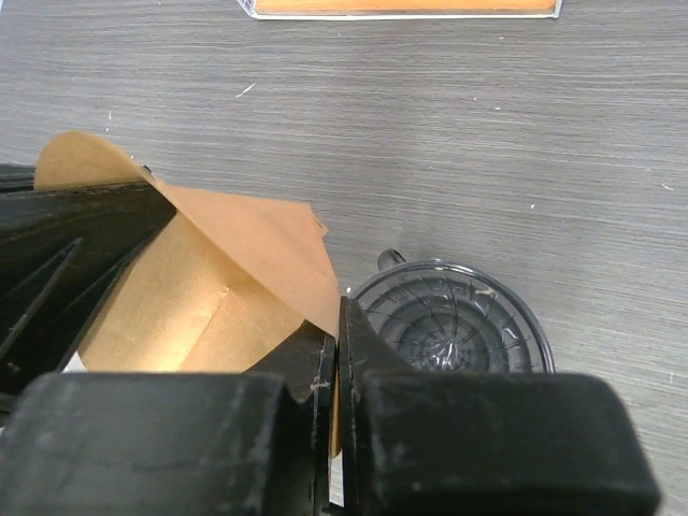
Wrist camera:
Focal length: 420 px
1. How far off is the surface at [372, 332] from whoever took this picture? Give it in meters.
Looks like 0.106 m.
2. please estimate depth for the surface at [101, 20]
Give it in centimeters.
Its depth is about 52.1 cm.
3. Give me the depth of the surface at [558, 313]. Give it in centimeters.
33.2 cm or so.
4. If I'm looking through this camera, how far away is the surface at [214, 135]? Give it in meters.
Its depth is about 0.450 m.
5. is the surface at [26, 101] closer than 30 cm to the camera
no
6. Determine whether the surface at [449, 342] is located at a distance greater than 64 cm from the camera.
no
